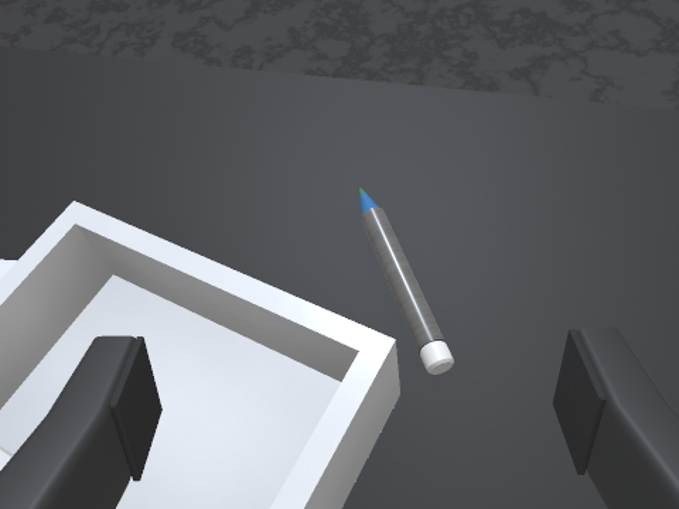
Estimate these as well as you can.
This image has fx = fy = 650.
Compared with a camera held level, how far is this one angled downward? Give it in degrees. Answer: 55
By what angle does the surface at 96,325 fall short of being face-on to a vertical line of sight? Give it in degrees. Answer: 0
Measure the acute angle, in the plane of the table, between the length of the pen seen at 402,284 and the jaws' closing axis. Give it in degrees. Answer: 72
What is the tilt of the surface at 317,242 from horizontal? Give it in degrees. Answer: 0
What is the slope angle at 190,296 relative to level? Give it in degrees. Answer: 90
